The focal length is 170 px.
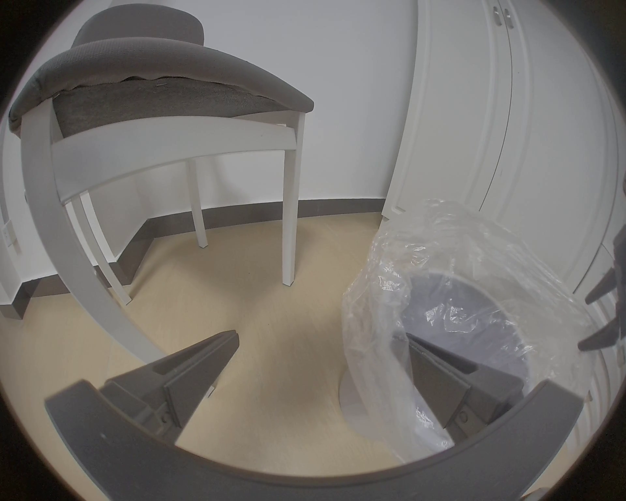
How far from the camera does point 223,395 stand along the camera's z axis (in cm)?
22.6

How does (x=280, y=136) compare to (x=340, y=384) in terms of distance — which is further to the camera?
(x=340, y=384)

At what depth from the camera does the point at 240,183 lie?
63.5cm

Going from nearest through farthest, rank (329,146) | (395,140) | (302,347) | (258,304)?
(302,347)
(258,304)
(329,146)
(395,140)

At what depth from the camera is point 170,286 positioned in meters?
0.401

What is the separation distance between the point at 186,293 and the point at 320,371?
1.314 ft

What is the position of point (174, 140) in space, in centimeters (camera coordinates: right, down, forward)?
(-10.5, -8.4, 9.0)

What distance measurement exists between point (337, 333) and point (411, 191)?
61.3cm

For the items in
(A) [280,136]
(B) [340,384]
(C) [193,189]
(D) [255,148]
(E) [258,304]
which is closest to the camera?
(D) [255,148]

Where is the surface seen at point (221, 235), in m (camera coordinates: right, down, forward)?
(-0.373, -0.061, 0.643)

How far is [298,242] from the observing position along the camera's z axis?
667 millimetres

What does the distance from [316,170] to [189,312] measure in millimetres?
737

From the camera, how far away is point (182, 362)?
5.1cm

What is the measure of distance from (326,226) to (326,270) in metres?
0.318

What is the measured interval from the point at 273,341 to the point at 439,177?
733 mm

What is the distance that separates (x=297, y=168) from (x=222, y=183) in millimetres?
464

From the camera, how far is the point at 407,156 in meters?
0.587

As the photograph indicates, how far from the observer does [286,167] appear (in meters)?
0.299

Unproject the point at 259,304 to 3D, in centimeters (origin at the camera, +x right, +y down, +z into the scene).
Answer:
(-13.5, 13.8, 40.9)

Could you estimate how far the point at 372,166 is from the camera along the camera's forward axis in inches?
33.36

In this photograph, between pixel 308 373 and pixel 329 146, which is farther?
pixel 329 146

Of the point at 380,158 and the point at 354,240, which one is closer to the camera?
the point at 354,240

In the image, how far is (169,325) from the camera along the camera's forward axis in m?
0.309
